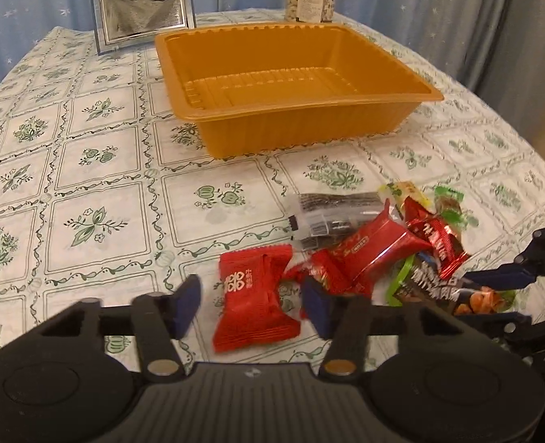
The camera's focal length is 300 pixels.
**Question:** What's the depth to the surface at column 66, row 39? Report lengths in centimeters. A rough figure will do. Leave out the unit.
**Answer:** 46

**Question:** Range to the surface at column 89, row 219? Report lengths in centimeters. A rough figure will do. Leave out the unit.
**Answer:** 20

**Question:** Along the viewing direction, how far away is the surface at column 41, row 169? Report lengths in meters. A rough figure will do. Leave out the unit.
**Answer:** 0.23

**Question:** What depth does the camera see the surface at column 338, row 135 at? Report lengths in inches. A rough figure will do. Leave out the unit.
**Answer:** 11

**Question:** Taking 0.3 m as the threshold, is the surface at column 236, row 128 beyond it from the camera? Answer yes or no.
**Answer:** no

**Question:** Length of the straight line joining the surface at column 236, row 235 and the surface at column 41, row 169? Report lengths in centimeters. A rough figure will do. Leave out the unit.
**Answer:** 21

